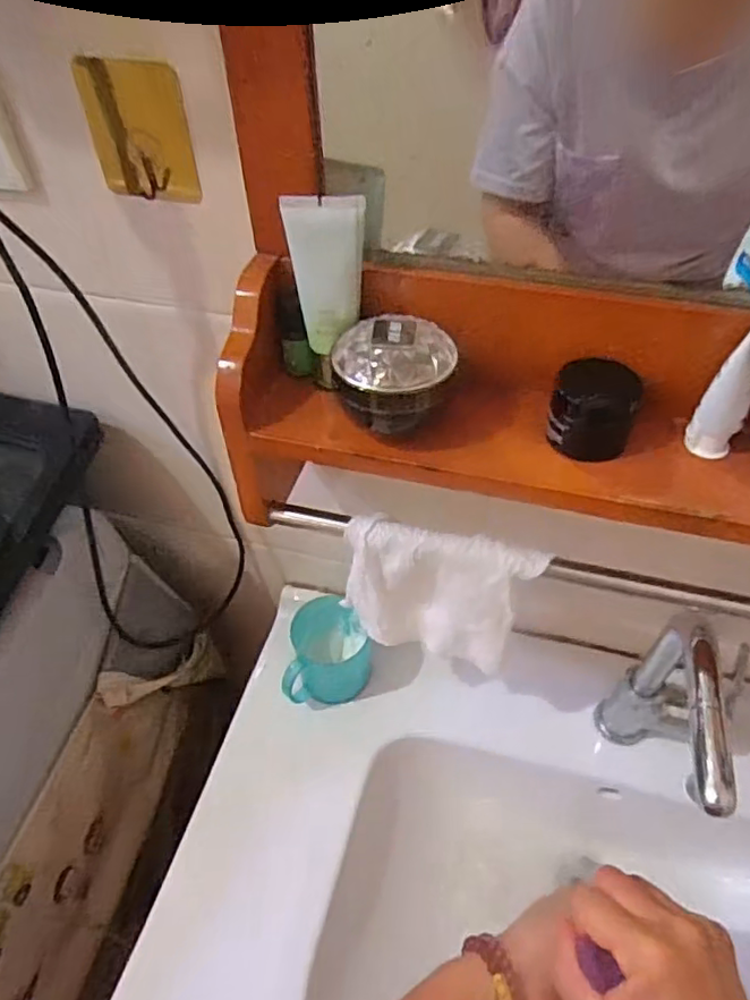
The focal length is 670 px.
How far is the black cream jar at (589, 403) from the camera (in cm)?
44.3
